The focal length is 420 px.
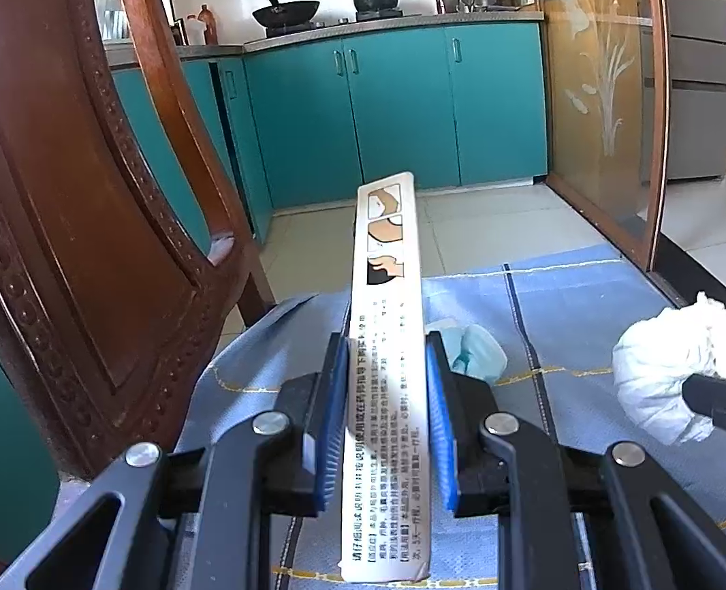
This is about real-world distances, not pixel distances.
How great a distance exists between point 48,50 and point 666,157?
1221 mm

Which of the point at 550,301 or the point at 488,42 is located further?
the point at 488,42

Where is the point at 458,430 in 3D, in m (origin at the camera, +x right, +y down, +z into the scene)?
(0.018, 0.027, 0.077)

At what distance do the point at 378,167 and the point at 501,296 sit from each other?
1.433 m

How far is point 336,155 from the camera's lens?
169.2 centimetres

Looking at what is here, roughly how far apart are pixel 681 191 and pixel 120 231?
2.083 m

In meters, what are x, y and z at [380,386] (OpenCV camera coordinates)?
(0.004, 0.025, 0.110)

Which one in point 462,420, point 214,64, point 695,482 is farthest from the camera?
point 214,64

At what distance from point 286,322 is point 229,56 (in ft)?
4.389

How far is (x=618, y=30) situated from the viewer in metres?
0.885

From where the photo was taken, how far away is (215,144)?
47.95 inches

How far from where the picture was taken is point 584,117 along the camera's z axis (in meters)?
1.270

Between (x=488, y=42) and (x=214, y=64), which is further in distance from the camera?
(x=488, y=42)

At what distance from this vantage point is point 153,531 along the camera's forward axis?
0.178ft

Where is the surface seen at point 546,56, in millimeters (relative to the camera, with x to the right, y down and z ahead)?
(772, -986, 1428)

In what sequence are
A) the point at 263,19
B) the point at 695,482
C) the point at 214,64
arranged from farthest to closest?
the point at 263,19 → the point at 214,64 → the point at 695,482

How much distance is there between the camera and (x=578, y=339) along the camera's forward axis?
317 mm

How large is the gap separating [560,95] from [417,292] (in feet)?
5.570

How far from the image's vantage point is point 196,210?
109.4cm

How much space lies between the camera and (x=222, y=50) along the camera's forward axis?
1.232m

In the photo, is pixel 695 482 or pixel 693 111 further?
pixel 693 111

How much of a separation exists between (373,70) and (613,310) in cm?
148.9

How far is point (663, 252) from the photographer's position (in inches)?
43.18
